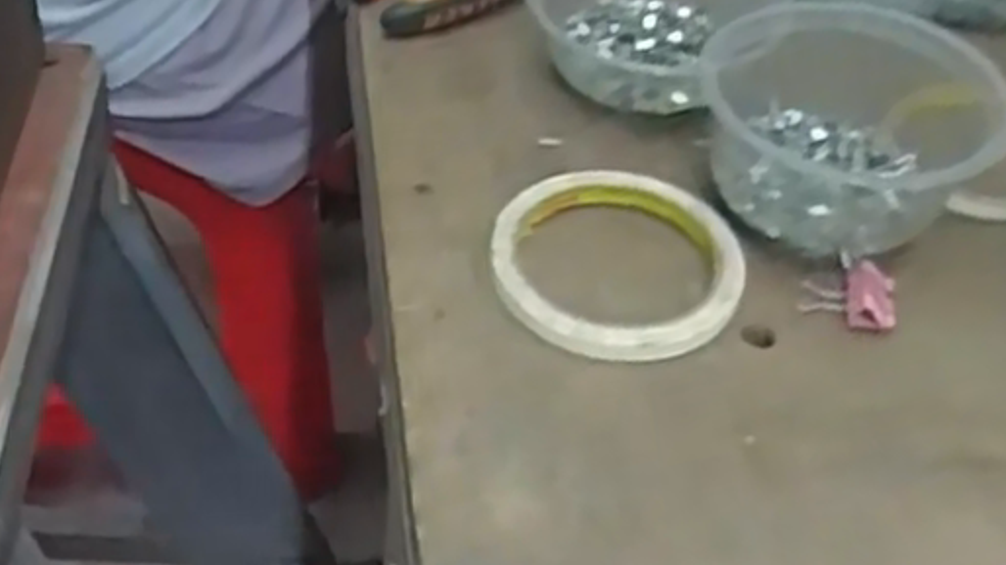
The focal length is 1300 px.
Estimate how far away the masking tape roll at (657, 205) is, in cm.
51.3
